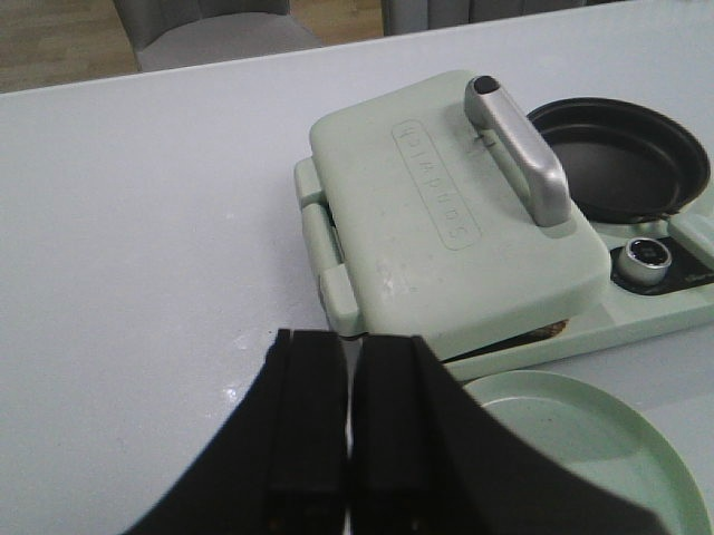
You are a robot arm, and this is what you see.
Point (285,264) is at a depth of 0.51 m.
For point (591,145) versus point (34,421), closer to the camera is point (34,421).
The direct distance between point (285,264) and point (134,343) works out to 0.14 m.
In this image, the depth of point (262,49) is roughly 1.43 m.
